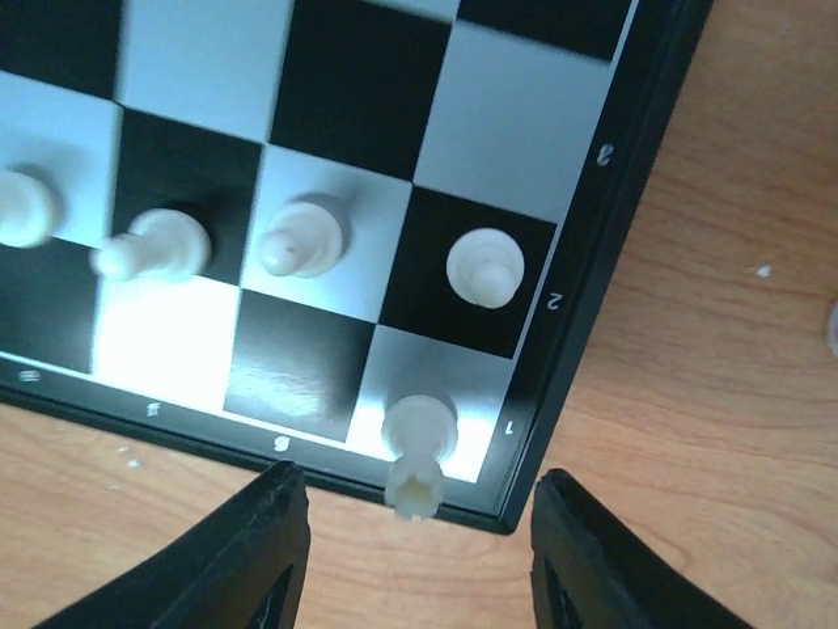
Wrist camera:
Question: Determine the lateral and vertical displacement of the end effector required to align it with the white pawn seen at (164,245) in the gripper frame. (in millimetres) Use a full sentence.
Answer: The end effector points straight at the white pawn seen at (164,245) after shifting 53 millimeters to the left and 37 millimeters up.

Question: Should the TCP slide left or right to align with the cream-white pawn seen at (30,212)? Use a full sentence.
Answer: Relative to the end effector, the cream-white pawn seen at (30,212) falls on the left.

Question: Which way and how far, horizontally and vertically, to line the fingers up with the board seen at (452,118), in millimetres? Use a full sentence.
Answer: To center the board on the tool axis, the gripper moves 5 millimeters to the right and 60 millimeters up.

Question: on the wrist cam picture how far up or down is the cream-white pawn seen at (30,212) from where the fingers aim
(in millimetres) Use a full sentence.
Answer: Relative to where the jaws point in the wrist view, the cream-white pawn seen at (30,212) is 42 millimeters up.

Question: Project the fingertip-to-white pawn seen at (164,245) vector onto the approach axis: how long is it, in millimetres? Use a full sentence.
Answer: Along where the gripper points, the separation between its tips and the white pawn seen at (164,245) is 27 millimeters.

